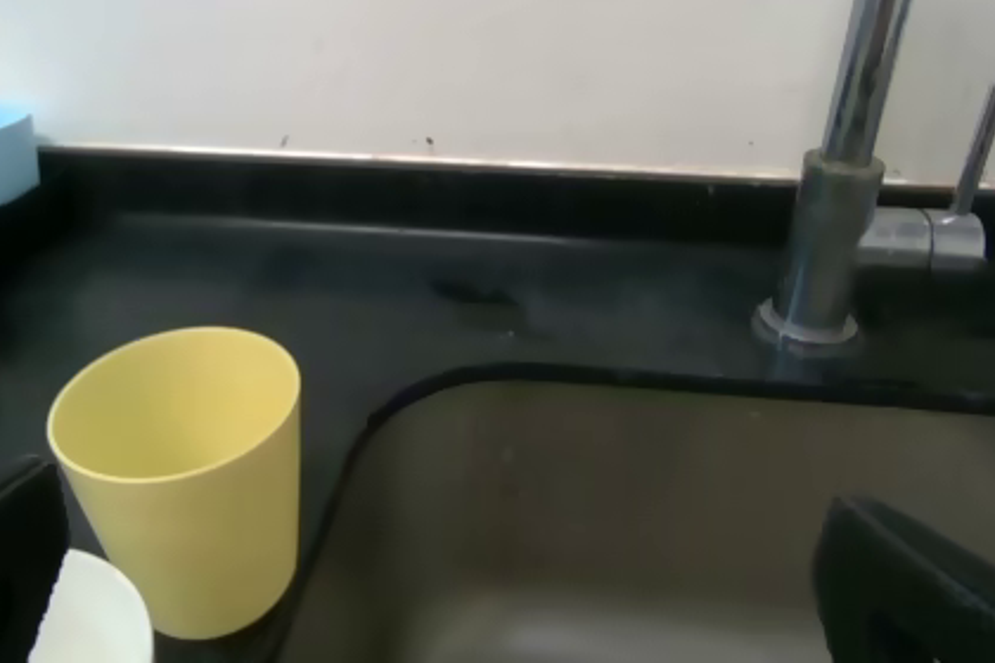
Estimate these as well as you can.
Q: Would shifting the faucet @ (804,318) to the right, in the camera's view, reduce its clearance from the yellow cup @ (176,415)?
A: No.
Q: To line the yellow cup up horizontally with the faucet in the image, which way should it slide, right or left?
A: Right.
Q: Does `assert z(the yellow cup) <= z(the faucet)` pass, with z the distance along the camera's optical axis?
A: Yes.
